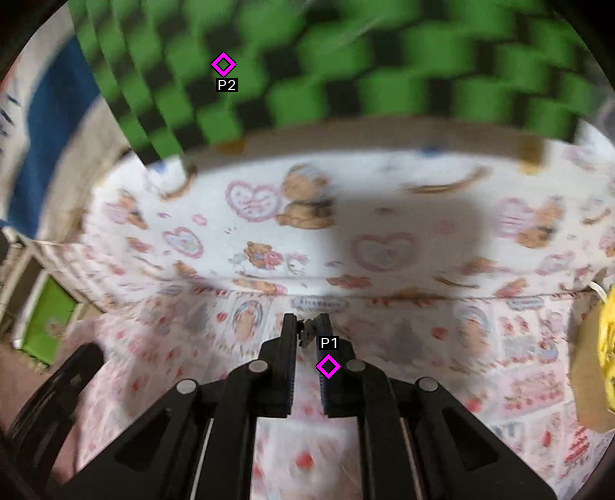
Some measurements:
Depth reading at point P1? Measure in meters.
Approximately 0.078m
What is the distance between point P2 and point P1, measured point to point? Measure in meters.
Approximately 0.102m
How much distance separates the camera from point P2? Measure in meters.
Approximately 0.045m
